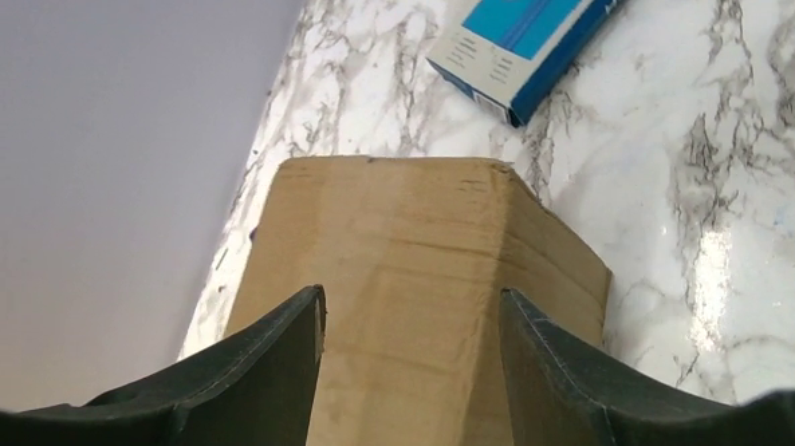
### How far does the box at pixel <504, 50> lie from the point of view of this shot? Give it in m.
Around 0.434 m

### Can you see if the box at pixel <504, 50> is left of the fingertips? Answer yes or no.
No

